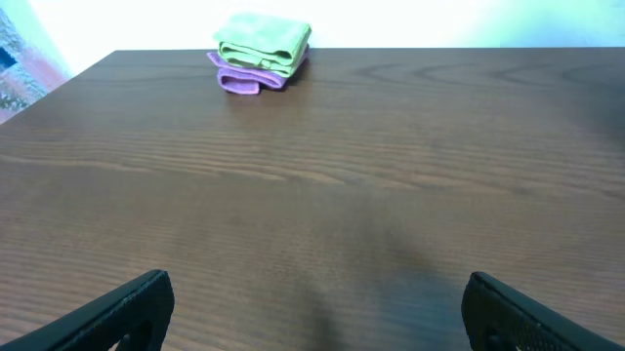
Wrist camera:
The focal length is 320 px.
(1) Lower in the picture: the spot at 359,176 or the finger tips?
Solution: the finger tips
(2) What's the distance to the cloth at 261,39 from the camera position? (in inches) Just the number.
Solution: 17.9
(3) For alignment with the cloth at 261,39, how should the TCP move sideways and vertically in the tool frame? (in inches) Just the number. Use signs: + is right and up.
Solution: -3.1, +1.9
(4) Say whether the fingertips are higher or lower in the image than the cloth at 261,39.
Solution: lower
